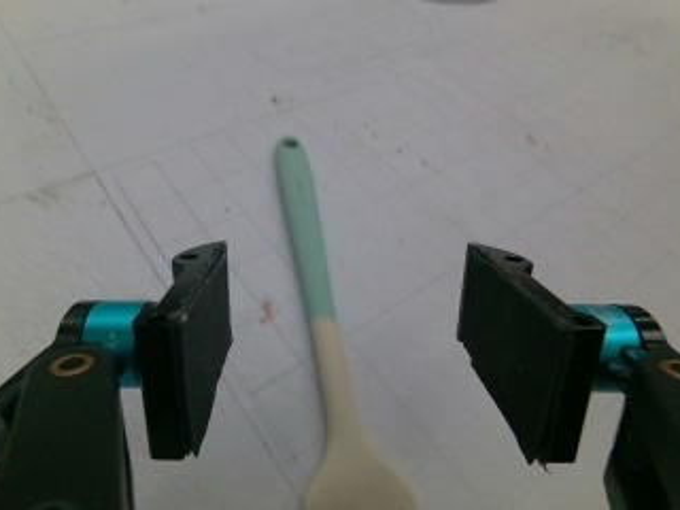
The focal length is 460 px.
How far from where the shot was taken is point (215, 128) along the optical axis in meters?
0.232

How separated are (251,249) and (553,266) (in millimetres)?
131

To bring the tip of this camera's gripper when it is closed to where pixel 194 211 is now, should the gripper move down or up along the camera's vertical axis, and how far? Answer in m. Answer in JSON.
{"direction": "up", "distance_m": 0.026}

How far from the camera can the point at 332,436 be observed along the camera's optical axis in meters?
0.145

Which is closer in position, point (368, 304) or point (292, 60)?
point (368, 304)

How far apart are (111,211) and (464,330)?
0.491 feet

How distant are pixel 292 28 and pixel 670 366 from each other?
1.011 ft

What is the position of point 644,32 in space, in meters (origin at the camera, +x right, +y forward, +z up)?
(0.250, 0.399, 0.183)

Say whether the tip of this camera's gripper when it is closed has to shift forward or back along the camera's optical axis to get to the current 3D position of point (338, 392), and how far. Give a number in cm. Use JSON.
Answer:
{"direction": "forward", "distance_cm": 4.1}

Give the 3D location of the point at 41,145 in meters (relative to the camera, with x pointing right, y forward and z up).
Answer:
(-0.140, 0.204, 0.051)

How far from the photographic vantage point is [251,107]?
0.248m

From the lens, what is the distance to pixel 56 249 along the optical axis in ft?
0.559

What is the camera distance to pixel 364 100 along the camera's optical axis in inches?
10.60

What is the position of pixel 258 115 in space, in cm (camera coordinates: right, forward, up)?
(-4.4, 24.5, 7.5)

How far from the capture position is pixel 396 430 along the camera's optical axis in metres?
0.150

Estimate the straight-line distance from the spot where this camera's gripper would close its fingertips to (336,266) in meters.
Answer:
0.075

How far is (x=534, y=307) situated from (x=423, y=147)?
181 mm

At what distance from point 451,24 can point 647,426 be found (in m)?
0.354

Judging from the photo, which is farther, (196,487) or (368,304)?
(368,304)

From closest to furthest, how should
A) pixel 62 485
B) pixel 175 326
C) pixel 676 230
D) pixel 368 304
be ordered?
pixel 62 485 < pixel 175 326 < pixel 368 304 < pixel 676 230

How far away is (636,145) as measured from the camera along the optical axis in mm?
284

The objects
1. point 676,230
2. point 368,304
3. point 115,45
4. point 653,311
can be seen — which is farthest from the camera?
point 115,45

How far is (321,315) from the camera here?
0.563ft

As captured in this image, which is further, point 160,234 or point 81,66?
point 81,66

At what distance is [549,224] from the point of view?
0.743 ft

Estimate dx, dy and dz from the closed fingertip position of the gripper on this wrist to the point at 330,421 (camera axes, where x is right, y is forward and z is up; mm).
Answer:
(-3, 34, -46)

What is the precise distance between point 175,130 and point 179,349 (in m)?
0.185
